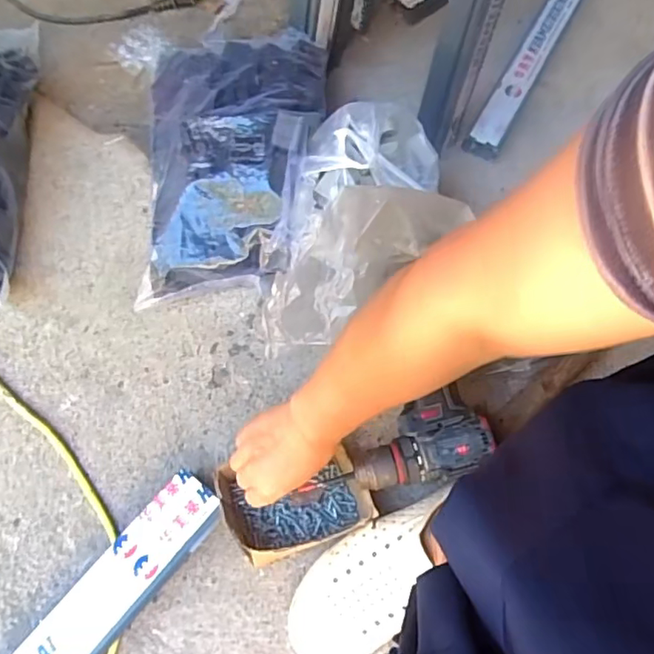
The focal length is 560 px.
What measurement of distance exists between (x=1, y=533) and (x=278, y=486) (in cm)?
32.9

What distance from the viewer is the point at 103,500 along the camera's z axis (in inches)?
24.03

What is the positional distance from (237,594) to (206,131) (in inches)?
19.93

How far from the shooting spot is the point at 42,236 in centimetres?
75.2

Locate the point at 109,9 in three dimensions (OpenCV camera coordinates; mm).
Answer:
(-350, -513, 925)

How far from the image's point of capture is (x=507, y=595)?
0.193 meters

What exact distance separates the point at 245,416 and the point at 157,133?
37.1 cm

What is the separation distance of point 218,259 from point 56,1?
2.016 ft

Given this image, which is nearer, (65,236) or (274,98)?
(274,98)

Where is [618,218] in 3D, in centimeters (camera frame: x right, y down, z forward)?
(10.8, -4.0, 20.5)

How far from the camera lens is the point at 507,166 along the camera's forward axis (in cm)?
75.2

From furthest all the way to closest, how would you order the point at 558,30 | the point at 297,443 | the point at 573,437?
the point at 558,30
the point at 297,443
the point at 573,437

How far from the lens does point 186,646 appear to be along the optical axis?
0.555 metres

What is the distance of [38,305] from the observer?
2.285ft

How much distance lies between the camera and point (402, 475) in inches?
21.36

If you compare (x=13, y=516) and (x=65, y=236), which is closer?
(x=13, y=516)

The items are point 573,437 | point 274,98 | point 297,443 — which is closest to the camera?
point 573,437

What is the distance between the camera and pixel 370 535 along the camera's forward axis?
1.758ft

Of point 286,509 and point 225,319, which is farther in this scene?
point 225,319

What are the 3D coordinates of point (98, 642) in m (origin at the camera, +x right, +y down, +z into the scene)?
(-0.214, 0.295, 0.526)

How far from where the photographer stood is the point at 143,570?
547mm

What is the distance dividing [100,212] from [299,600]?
1.774 feet

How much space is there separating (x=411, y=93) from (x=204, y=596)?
0.740 m
